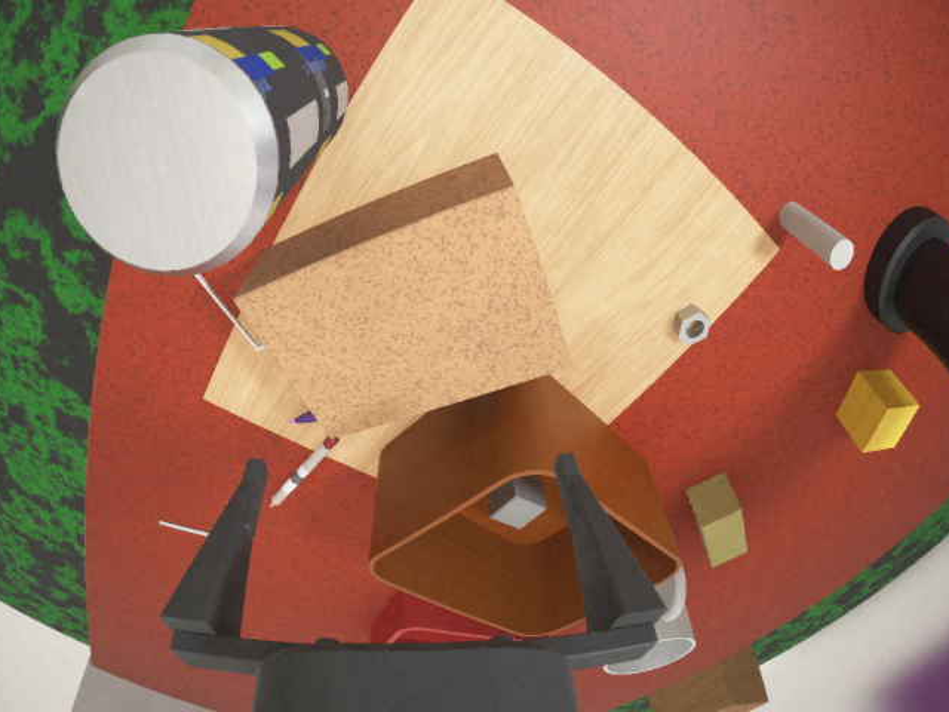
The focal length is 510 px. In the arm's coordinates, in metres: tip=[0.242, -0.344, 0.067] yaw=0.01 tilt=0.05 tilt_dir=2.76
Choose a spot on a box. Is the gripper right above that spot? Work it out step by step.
Box: at (408, 301)
Where the gripper would land: (417, 325)
Error right in the picture ≈ -0.004 m
Error up in the picture ≈ 0.011 m
Picture right, in the arm's axes = (cos(yaw), sin(yaw)) = (cos(0.01), sin(0.01)) = (1.000, 0.010)
Picture up, in the arm's axes = (-sin(yaw), cos(yaw)) = (-0.010, 1.000)
Move = error right * picture right + error up * picture up = -0.004 * (1.000, 0.010) + 0.011 * (-0.010, 1.000) = (-0.004, 0.011) m
Goal = tip + move = (0.242, -0.344) + (-0.004, 0.011) = (0.238, -0.333) m
Length of the move = sqrt((-0.004)^2 + 0.011^2) = 0.012 m
Lined up (within 0.02 m)? 0.012 < 0.02, so yes
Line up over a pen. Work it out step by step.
Pen: at (304, 469)
Where the gripper would land: (417, 325)
Error right in the picture ≈ -0.079 m
Error up in the picture ≈ -0.148 m
Picture right, in the arm's axes = (cos(yaw), sin(yaw)) = (cos(0.01), sin(0.01)) = (1.000, 0.010)
Picture up, in the arm's axes = (-sin(yaw), cos(yaw)) = (-0.010, 1.000)
Move = error right * picture right + error up * picture up = -0.079 * (1.000, 0.010) + (-0.148) * (-0.010, 1.000) = (-0.078, -0.149) m
Goal = tip + move = (0.242, -0.344) + (-0.078, -0.149) = (0.164, -0.493) m
Length of the move = sqrt((-0.078)^2 + (-0.149)^2) = 0.168 m
Lined up already (within 0.02 m)? 0.168 >= 0.02, so no
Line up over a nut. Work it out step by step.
Nut: at (696, 328)
Where the gripper would land: (417, 325)
Error right in the picture ≈ 0.162 m
Error up in the picture ≈ -0.031 m
Picture right, in the arm's axes = (cos(yaw), sin(yaw)) = (cos(0.01), sin(0.01)) = (1.000, 0.010)
Picture up, in the arm's axes = (-sin(yaw), cos(yaw)) = (-0.010, 1.000)
Move = error right * picture right + error up * picture up = 0.162 * (1.000, 0.010) + (-0.031) * (-0.010, 1.000) = (0.162, -0.029) m
Goal = tip + move = (0.242, -0.344) + (0.162, -0.029) = (0.404, -0.373) m
Length of the move = sqrt(0.162^2 + (-0.029)^2) = 0.165 m
Lined up already (within 0.02 m)? 0.165 >= 0.02, so no
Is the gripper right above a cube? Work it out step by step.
Cube: at (518, 502)
Where the gripper would land: (417, 325)
Error right in the picture ≈ 0.065 m
Error up in the picture ≈ -0.150 m
Picture right, in the arm's axes = (cos(yaw), sin(yaw)) = (cos(0.01), sin(0.01)) = (1.000, 0.010)
Picture up, in the arm's axes = (-sin(yaw), cos(yaw)) = (-0.010, 1.000)
Move = error right * picture right + error up * picture up = 0.065 * (1.000, 0.010) + (-0.150) * (-0.010, 1.000) = (0.067, -0.149) m
Goal = tip + move = (0.242, -0.344) + (0.067, -0.149) = (0.309, -0.493) m
Length of the move = sqrt(0.067^2 + (-0.149)^2) = 0.163 m
Lined up (within 0.02 m)? 0.163 >= 0.02, so no
